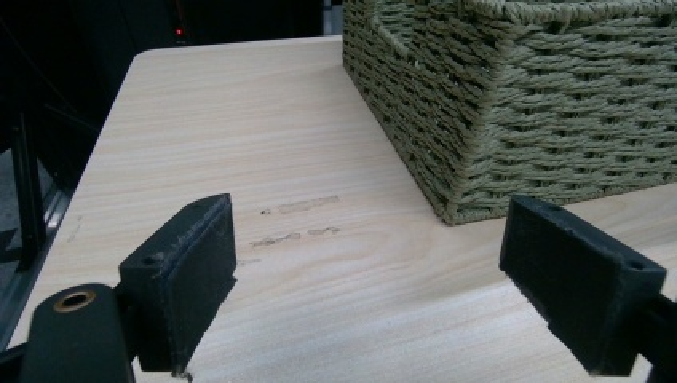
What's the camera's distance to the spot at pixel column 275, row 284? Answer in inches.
7.4 inches, roughly.
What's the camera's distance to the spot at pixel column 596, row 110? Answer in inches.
7.3 inches, roughly.
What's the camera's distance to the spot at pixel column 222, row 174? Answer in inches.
10.0 inches, roughly.
